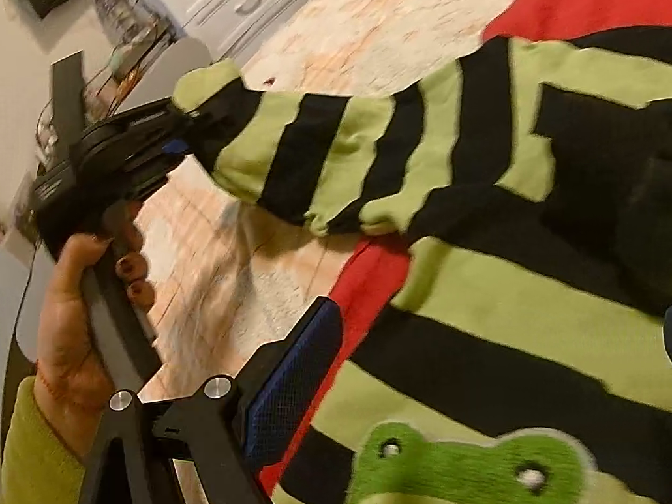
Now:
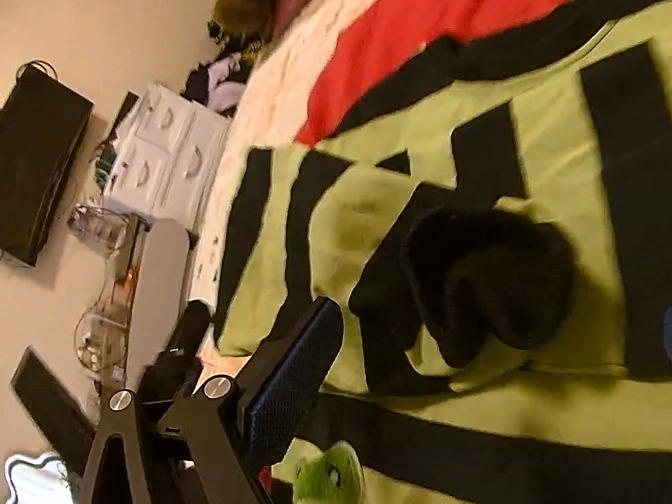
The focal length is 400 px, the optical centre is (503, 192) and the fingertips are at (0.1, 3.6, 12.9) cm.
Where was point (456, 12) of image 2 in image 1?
out of view
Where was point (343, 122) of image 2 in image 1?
[592, 39]
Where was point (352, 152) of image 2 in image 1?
[601, 74]
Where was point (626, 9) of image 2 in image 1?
out of view
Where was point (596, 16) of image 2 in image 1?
out of view
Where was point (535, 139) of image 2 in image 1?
out of view
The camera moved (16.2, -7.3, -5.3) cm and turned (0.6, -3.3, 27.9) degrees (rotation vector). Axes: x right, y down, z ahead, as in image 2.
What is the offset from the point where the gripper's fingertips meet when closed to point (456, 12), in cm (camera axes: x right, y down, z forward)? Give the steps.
Same point in image 1: out of view, so can't triangulate
Depth ~ 30.6 cm
Right of the camera ~ -3.9 cm
Down from the camera ~ -15.0 cm
From the fingertips = (right, down, depth) - fingertips = (-3.9, -15.0, 30.6) - (0.1, 3.6, 12.9) = (-4.0, -18.6, 17.7) cm
Between the fingers? no
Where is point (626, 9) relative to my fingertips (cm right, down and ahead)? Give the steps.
Same point in image 1: out of view, so can't triangulate
Depth ~ 20.1 cm
Right of the camera ~ 6.9 cm
Down from the camera ~ -10.3 cm
From the fingertips = (right, down, depth) - fingertips = (6.9, -10.3, 20.1) - (0.1, 3.6, 12.9) = (6.8, -13.9, 7.2) cm
Between the fingers? no
